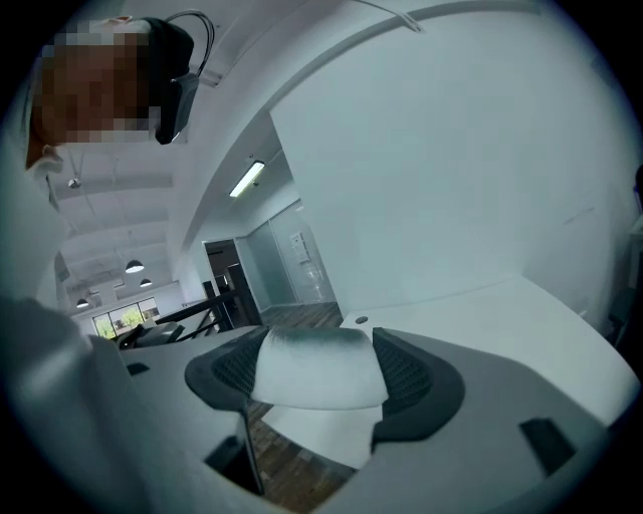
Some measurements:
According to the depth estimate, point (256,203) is 12.7 feet from the camera.
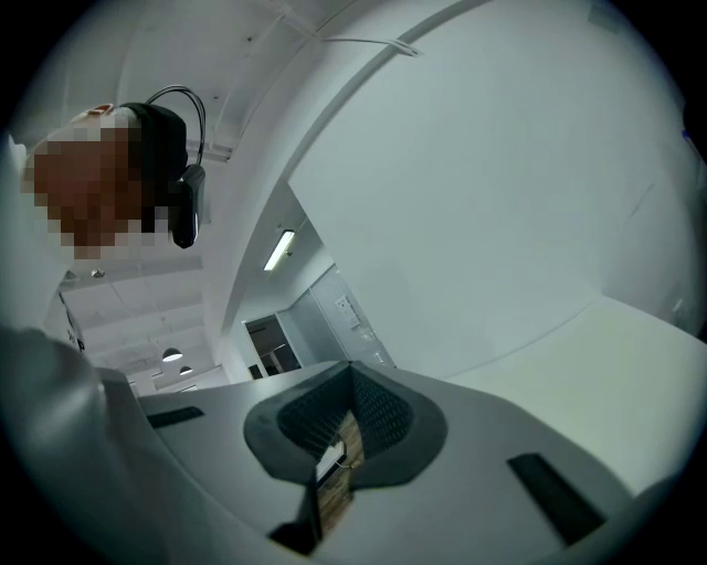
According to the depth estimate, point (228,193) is 5.1 feet from the camera.
